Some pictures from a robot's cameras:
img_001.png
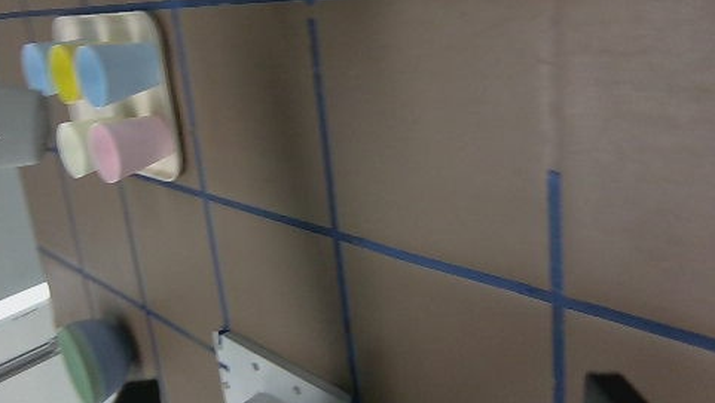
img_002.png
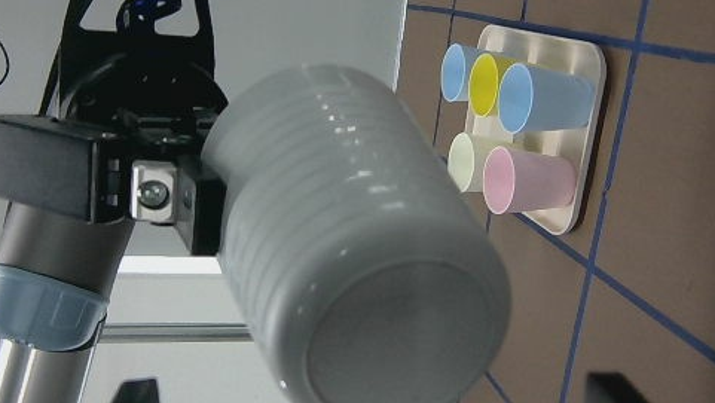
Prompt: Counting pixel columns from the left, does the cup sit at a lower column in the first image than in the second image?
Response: yes

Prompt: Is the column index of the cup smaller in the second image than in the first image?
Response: no

